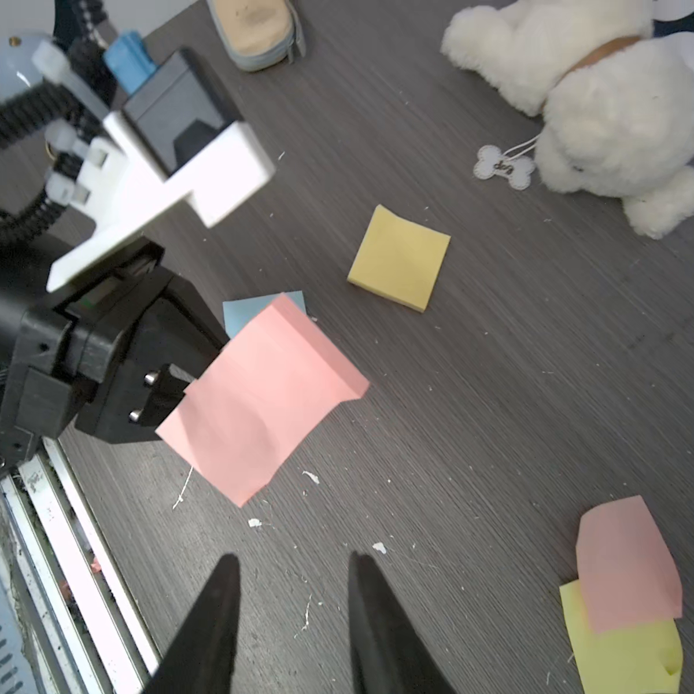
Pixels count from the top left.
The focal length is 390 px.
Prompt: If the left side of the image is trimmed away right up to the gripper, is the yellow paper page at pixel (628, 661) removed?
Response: no

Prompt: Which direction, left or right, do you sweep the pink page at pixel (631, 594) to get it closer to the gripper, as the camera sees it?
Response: left

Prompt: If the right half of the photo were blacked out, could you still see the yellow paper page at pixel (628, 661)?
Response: no

